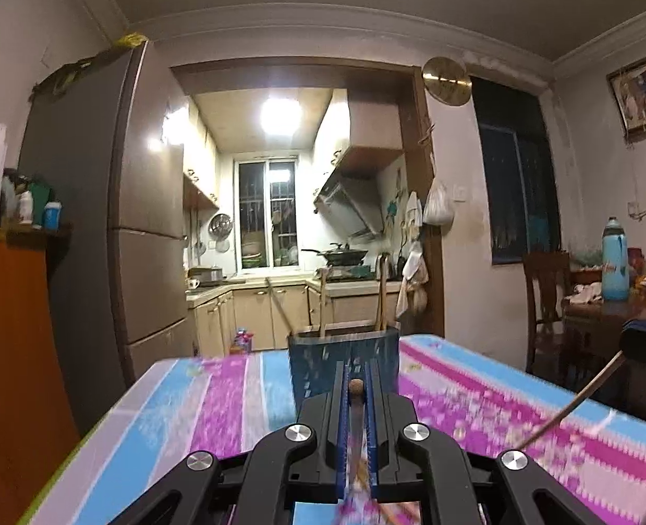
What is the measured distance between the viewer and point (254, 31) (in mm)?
1545

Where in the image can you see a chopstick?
[355,391]

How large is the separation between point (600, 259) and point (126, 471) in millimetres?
2460

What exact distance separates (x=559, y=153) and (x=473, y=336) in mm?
1646

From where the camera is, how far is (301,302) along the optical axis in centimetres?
327.7

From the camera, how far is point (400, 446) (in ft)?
0.236

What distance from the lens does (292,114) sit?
109.96 inches

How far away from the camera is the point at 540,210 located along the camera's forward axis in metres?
1.939

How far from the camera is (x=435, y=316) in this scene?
1.711 m

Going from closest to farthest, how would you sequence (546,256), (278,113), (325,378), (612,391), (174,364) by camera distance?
(325,378) → (174,364) → (612,391) → (546,256) → (278,113)

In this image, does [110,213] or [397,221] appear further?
[397,221]

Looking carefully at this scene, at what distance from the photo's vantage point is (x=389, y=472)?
6.4 centimetres

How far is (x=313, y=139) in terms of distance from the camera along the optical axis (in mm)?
3448

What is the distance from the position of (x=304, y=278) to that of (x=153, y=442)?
2.926 m

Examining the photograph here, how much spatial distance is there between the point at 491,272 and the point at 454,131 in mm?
881

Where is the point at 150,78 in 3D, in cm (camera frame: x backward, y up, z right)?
(-91.6, 68.1, -64.8)

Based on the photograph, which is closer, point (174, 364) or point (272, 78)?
point (174, 364)

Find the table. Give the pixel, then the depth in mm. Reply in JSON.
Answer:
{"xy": [189, 415], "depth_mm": 452}

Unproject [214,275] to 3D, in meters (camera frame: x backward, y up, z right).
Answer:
(-3.092, -0.113, -1.092)
